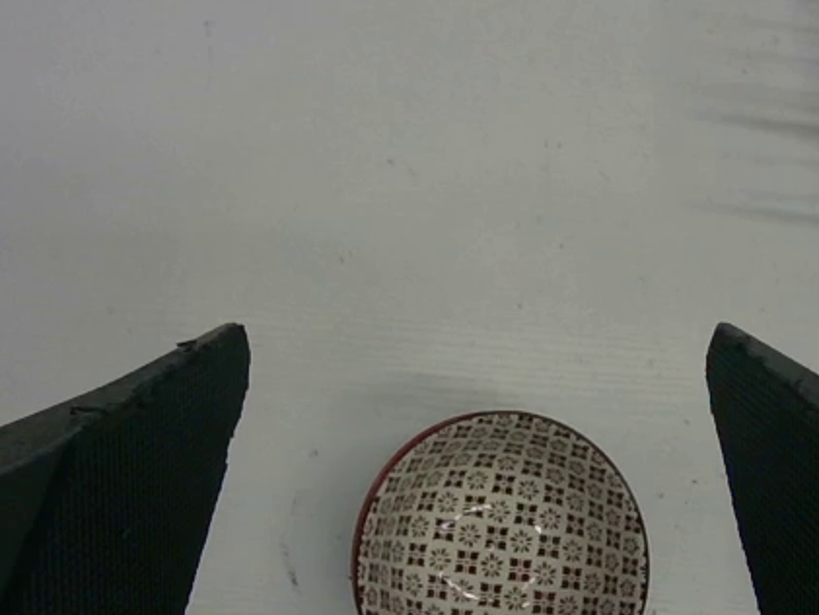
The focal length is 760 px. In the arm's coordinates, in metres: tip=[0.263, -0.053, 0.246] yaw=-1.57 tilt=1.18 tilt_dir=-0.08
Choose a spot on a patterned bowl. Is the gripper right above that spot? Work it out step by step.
Patterned bowl: at (500, 563)
Where the gripper would land: (407, 447)
Offset right in the image ≈ 0.047 m
Offset up in the image ≈ -0.046 m
Image right, in the arm's axes = (cos(yaw), sin(yaw)) = (cos(-1.57), sin(-1.57)) = (0.001, -1.000)
Image up, in the arm's axes = (-sin(yaw), cos(yaw)) = (1.000, 0.001)
Move = offset right × image right + offset up × image up = 0.047 × (0.001, -1.000) + (-0.046) × (1.000, 0.001) = (-0.046, -0.047) m
New position = tip + move = (0.263, -0.053) + (-0.046, -0.047) = (0.217, -0.100) m
Distance to move = √((-0.046)² + (-0.047)²) = 0.066 m
Lined up (within 0.02 m)? 0.066 ≥ 0.02, so no
